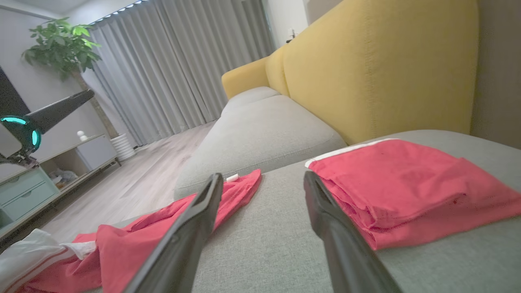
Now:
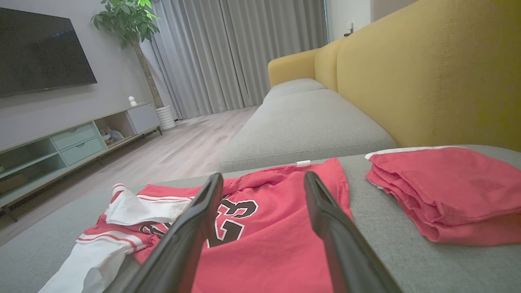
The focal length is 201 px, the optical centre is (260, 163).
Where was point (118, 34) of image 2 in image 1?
[55, 67]
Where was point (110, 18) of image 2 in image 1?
[43, 52]
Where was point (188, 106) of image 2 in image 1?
[146, 131]
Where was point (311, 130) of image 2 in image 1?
[263, 140]
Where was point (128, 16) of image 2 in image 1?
[64, 47]
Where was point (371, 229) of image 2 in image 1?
[314, 246]
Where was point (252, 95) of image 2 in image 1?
[211, 110]
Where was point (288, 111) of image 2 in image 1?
[242, 123]
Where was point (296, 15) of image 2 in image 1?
[241, 27]
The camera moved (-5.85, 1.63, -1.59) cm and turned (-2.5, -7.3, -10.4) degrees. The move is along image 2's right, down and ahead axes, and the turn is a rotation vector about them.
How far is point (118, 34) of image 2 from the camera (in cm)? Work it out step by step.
Match in image 1: (55, 67)
Lens distortion: too large to triangulate
Depth ≈ 267.7 cm
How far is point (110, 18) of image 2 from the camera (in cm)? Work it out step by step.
Match in image 1: (43, 52)
Lens distortion: too large to triangulate
Depth ≈ 253.0 cm
